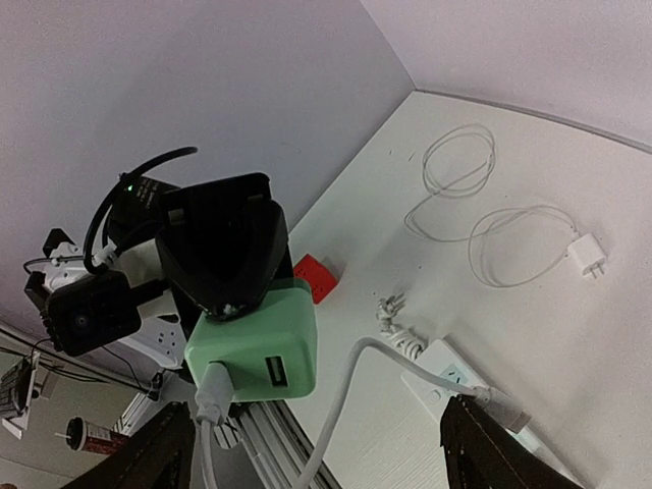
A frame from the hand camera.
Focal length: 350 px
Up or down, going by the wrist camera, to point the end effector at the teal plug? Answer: Up
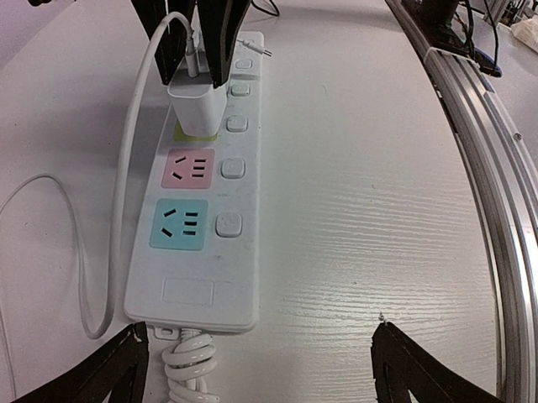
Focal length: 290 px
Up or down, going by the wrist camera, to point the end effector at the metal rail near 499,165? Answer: Up
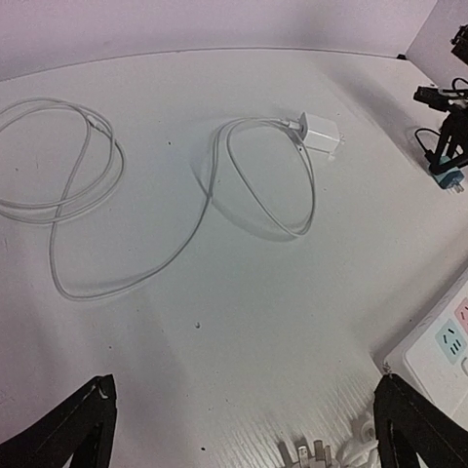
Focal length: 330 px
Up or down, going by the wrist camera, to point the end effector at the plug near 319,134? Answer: Up
